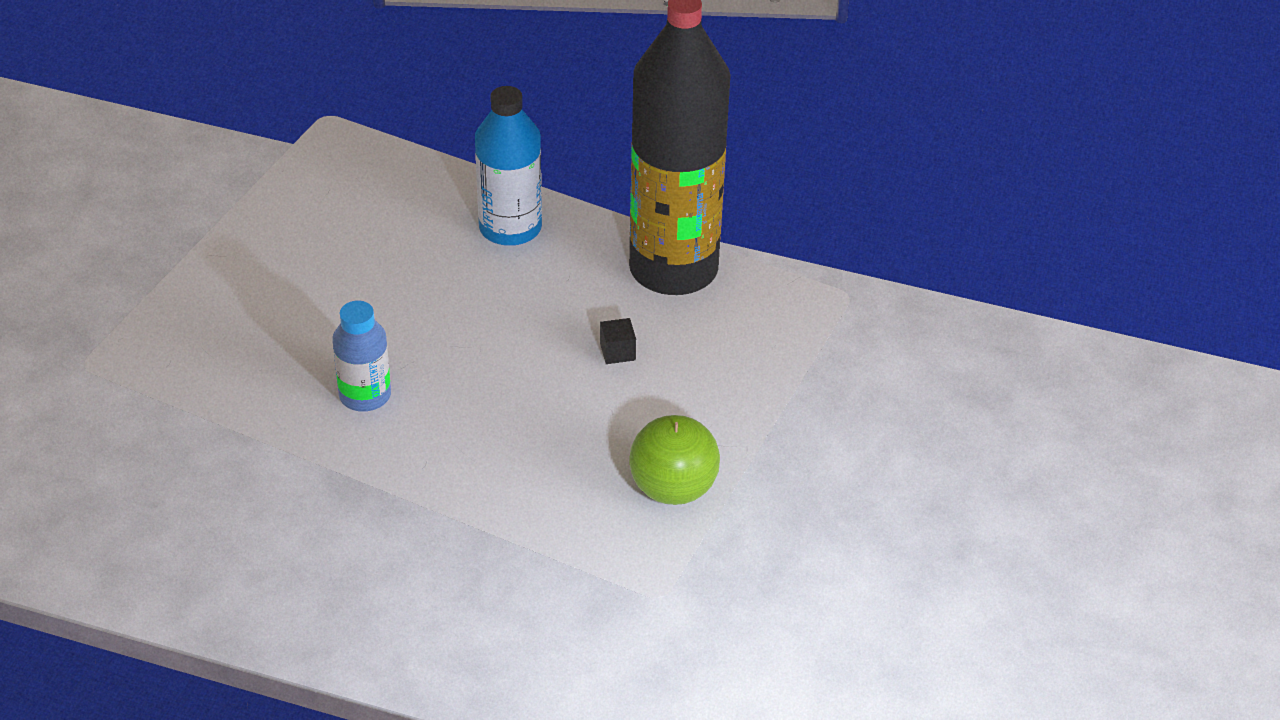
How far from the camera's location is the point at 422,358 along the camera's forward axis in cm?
199.5

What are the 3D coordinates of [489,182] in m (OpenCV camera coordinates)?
(-0.145, -0.171, 2.057)

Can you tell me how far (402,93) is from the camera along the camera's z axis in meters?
3.698

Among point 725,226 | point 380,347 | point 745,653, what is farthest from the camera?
point 725,226

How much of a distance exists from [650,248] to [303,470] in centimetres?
39.4

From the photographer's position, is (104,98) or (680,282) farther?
(104,98)

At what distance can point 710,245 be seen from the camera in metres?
2.037

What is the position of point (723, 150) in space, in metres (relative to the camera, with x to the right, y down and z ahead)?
(0.077, -0.193, 1.970)

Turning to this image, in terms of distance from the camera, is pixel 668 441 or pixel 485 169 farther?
pixel 485 169

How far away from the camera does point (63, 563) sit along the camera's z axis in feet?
5.950

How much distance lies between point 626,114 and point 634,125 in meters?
1.728

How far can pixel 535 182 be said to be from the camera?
2.069 metres

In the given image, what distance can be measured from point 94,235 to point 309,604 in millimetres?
527

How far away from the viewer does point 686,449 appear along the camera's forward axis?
182.7 cm

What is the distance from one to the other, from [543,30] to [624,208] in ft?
1.655

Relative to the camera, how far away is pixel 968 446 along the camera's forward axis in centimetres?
193.0

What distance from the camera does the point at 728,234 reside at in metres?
3.456

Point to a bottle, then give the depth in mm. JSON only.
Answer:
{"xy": [361, 358], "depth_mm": 1897}
